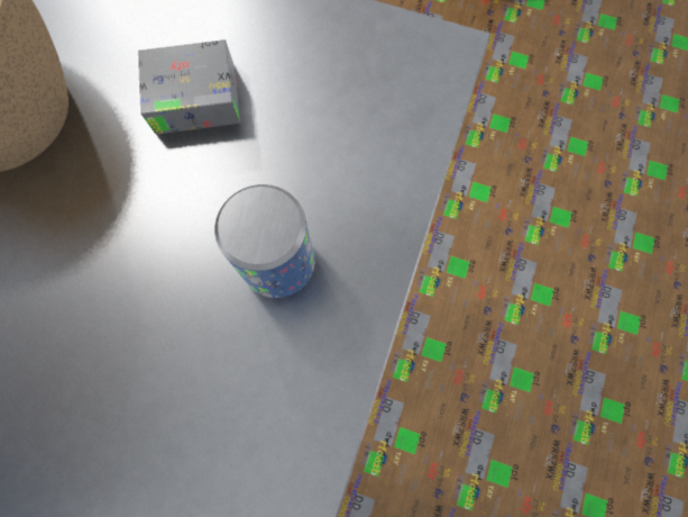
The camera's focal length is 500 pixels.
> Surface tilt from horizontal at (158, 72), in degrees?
0°
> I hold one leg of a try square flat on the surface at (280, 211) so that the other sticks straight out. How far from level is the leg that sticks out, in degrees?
90°
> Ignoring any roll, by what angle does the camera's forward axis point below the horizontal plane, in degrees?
73°
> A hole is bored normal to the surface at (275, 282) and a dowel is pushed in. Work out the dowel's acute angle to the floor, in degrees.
0°
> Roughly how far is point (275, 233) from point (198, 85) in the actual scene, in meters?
0.22 m
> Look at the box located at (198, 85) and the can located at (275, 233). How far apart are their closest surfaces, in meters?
0.13 m
